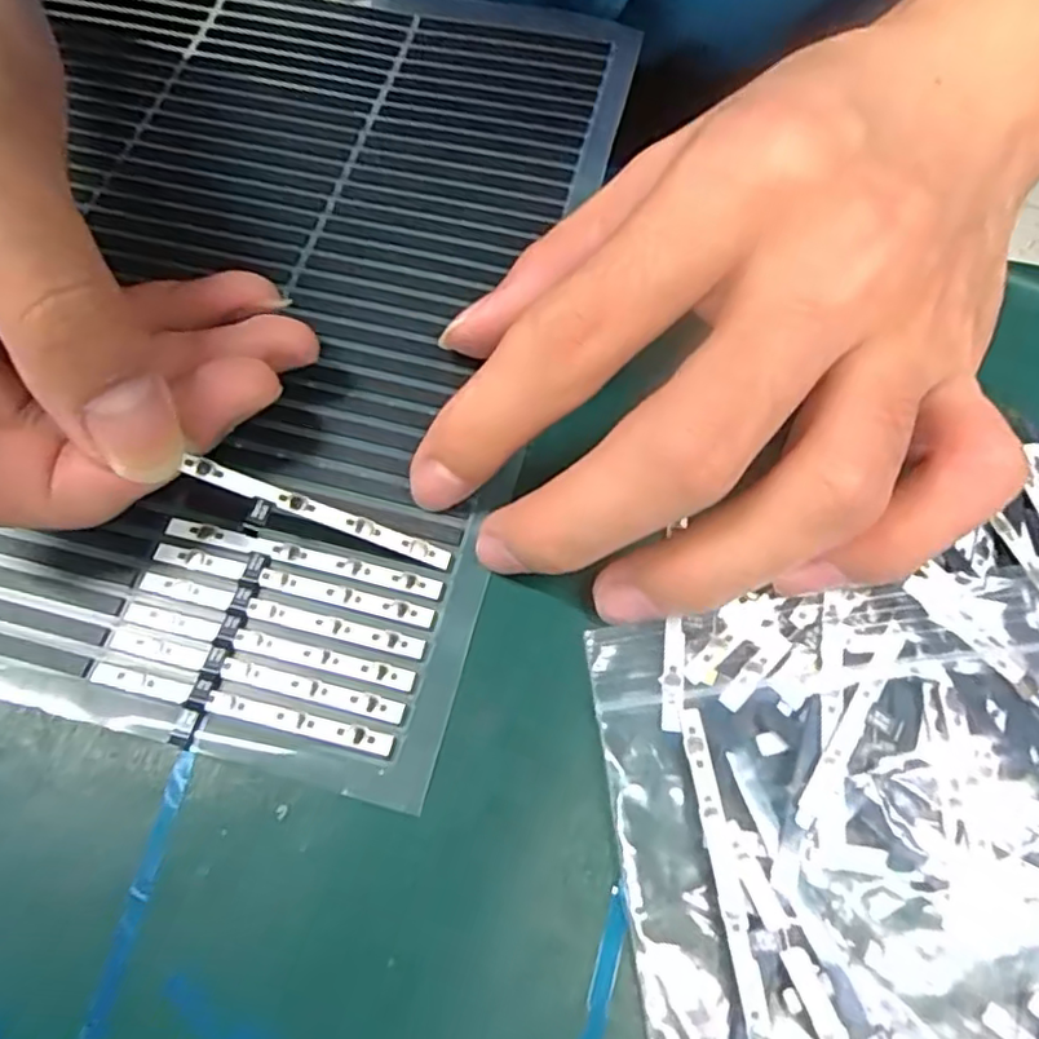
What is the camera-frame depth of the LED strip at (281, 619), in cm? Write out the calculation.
Opposite edges: (142, 581), (423, 650)
Physical span parallel to the image plane ≈ 5.9 cm
Span in pixels = √((423 − 142)² + (650 − 581)²) = 289 px
Focal length ≈ 740 px
Depth = focal length × physical span ÷ span in pixels = 740 × 5.9 ÷ 289 = 15.1 cm
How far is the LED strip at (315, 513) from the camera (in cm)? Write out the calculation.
Opposite edges: (183, 463), (450, 563)
Physical span parallel to the image plane ≈ 5.8 cm
Span in pixels = √((450 − 183)² + (563 − 463)²) = 285 px
Depth = focal length × physical span ÷ span in pixels = 740 × 5.8 ÷ 285 = 15.1 cm
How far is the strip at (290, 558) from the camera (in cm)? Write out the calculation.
Opposite edges: (168, 524), (443, 591)
Physical span parallel to the image plane ≈ 6.0 cm
Span in pixels = √((443 − 168)² + (591 − 524)²) = 283 px
Depth = focal length × physical span ÷ span in pixels = 740 × 6.0 ÷ 283 = 15.7 cm
